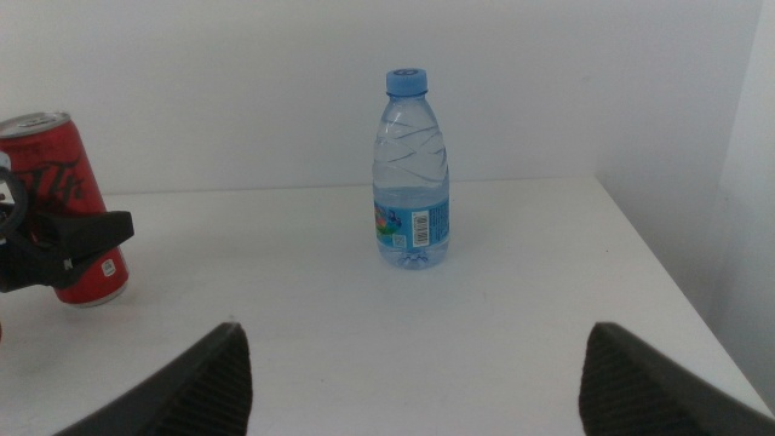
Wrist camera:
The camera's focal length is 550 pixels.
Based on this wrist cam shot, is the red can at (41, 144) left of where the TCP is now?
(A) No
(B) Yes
(B)
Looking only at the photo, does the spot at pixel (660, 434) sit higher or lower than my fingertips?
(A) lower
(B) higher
(A)
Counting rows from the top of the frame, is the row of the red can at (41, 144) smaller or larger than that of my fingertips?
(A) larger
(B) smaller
(B)
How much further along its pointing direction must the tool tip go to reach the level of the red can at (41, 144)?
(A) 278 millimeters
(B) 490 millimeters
(A)
